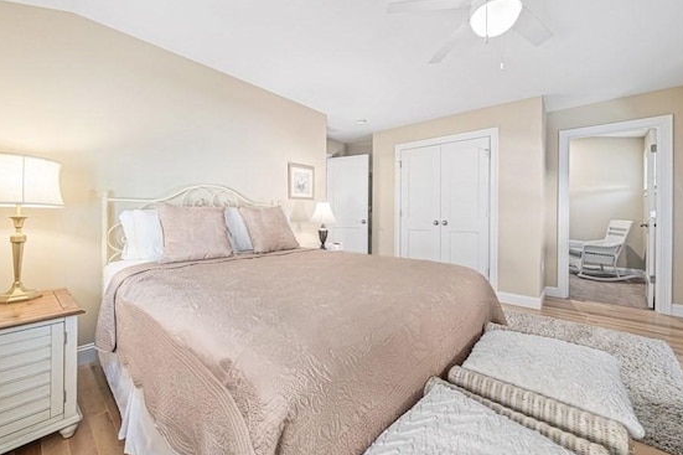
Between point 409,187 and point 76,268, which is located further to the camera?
point 409,187

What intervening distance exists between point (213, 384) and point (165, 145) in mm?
2330

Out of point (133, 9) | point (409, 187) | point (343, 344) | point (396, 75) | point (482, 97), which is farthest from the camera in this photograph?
point (409, 187)

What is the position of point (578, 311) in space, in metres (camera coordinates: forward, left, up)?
(3.50, -2.62, -0.92)

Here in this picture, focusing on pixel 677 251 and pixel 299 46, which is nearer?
pixel 299 46

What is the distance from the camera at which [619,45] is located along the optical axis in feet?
7.93

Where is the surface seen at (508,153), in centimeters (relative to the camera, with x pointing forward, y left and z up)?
(373, -204, 93)

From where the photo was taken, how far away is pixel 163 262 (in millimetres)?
1956

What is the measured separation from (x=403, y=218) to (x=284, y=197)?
2001 mm

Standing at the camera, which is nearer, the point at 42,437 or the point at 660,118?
the point at 42,437

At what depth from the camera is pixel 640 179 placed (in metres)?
5.71

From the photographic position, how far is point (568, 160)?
4016mm

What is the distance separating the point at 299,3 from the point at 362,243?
3736mm

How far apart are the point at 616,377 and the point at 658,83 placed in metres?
3.58

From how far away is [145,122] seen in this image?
240cm

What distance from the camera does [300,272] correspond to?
5.78 ft

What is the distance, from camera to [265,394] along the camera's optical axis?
0.76 metres

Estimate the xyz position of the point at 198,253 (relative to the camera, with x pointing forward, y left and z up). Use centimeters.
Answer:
(209, 100, -18)

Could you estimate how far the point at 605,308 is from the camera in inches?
145

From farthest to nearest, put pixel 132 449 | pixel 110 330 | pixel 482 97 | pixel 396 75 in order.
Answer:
1. pixel 482 97
2. pixel 396 75
3. pixel 110 330
4. pixel 132 449

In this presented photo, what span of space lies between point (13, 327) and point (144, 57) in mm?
2136

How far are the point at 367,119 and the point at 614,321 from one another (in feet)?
12.0

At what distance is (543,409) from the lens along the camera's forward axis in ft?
3.51
